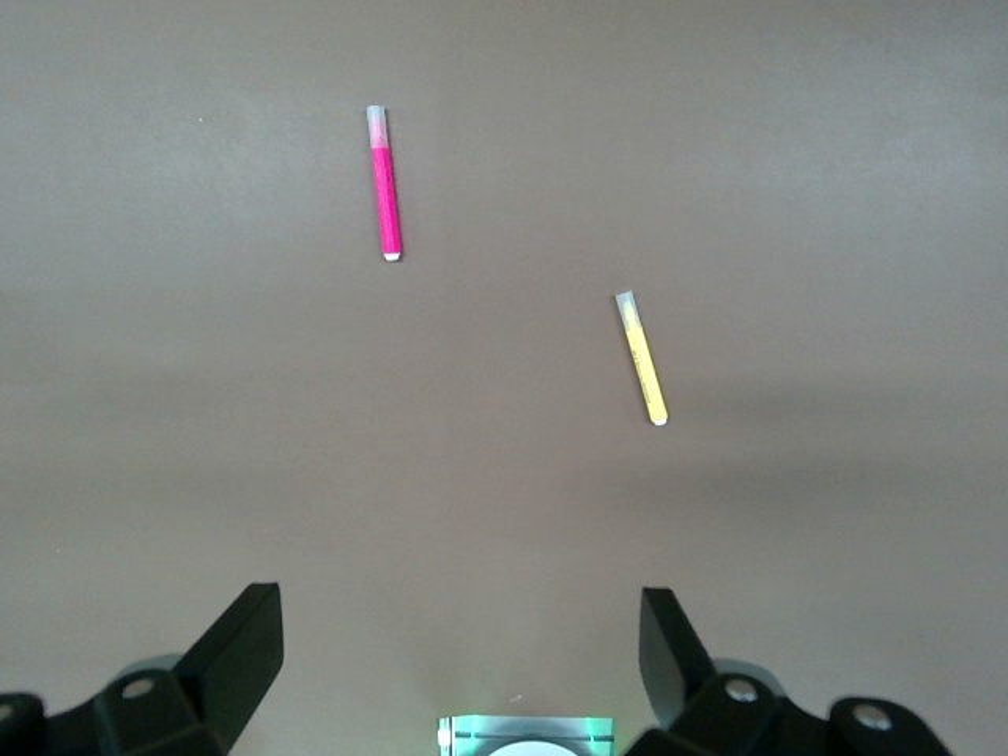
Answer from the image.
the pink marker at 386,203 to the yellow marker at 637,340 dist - 265 mm
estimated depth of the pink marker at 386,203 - 555 mm
